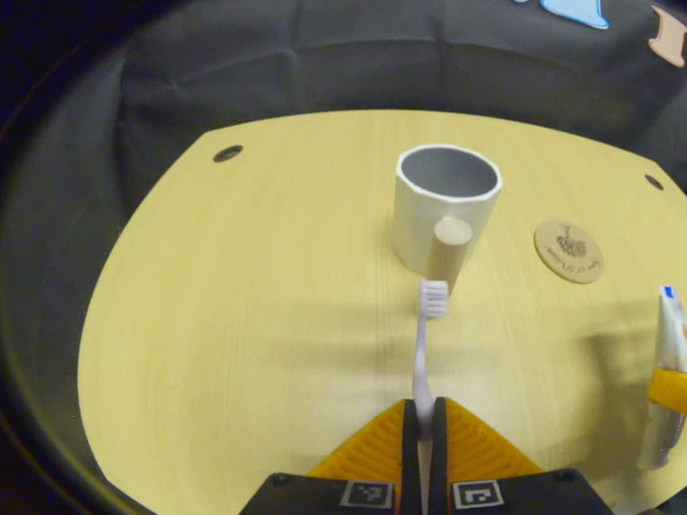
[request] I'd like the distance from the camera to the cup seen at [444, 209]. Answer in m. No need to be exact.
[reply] 0.19 m
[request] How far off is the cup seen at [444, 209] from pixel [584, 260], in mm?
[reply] 227 mm
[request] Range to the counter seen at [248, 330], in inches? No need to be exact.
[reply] 10 in
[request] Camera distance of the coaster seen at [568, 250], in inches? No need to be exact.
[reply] 10 in
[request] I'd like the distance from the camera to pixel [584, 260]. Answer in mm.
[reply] 253 mm
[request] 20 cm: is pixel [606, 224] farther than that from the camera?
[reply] yes
